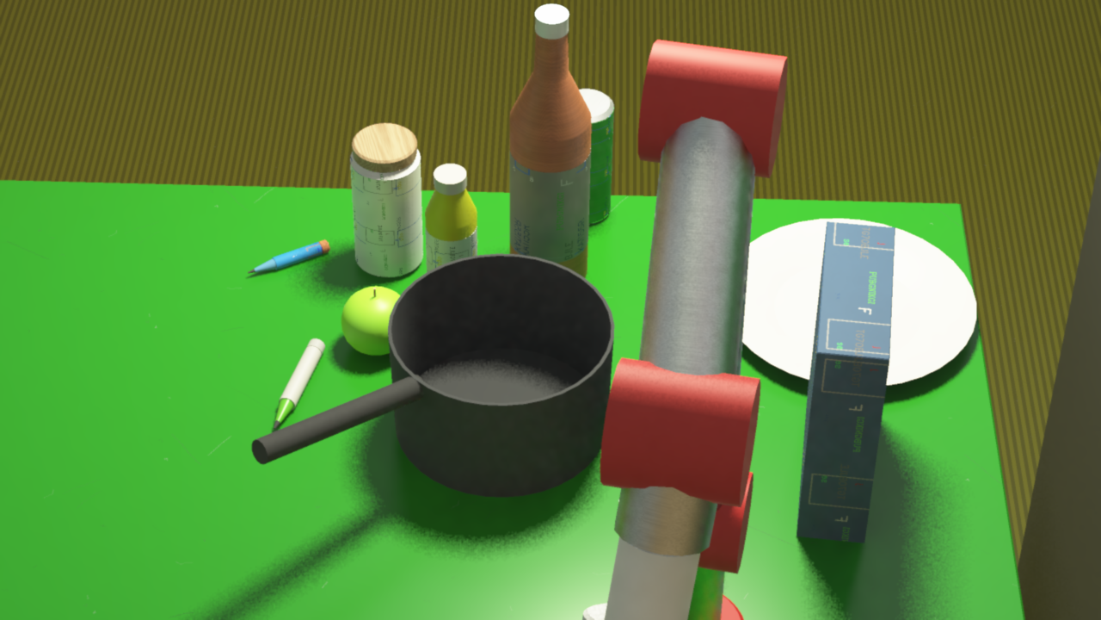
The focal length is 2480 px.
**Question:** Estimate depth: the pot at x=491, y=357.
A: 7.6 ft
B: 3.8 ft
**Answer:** A

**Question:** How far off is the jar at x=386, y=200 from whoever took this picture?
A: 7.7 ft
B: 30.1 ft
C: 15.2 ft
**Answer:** A

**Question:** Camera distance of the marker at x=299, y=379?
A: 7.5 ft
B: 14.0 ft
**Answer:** A

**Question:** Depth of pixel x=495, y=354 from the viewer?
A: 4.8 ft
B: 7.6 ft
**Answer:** B

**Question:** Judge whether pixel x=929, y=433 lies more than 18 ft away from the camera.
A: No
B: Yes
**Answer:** A

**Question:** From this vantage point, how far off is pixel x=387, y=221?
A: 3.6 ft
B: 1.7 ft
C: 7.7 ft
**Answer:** C

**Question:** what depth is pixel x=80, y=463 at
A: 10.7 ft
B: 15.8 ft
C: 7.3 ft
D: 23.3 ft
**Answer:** C

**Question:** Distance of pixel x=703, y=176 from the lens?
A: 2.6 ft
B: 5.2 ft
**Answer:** B

